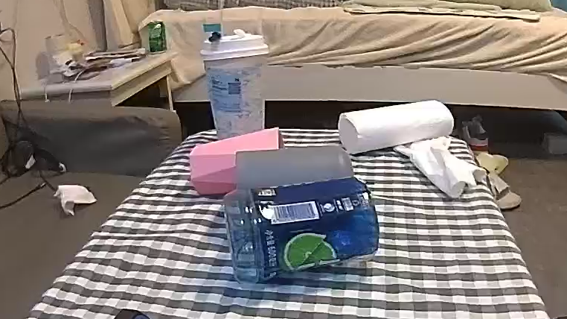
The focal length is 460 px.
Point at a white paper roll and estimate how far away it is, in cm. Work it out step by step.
Pixel: (385, 127)
Edge pixels: (339, 135), (451, 115)
Apparent span = sqrt((451 - 339)**2 + (135 - 115)**2) = 114 px
Physical span ~ 14.8 cm
Distance = focal length * physical span / apparent span = 460 * 14.8 / 114 = 59.7 cm
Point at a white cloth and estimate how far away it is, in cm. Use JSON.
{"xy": [452, 174], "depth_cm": 46.5}
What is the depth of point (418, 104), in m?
0.604
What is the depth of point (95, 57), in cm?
138.3
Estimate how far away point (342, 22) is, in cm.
160.6
